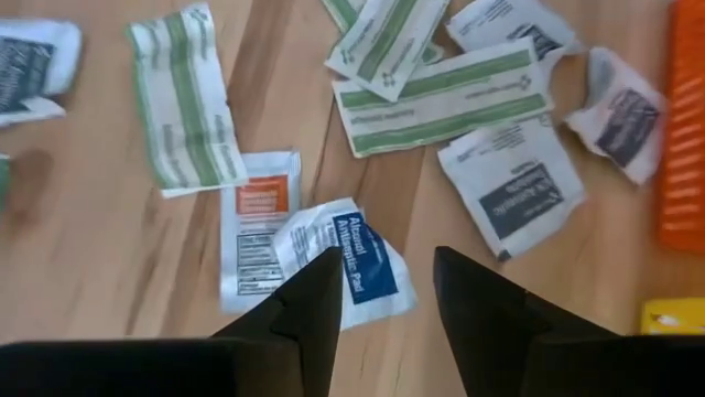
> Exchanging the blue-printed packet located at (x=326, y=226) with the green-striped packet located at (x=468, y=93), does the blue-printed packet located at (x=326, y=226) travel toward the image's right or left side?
right
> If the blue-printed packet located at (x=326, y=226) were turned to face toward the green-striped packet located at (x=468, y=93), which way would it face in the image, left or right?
right
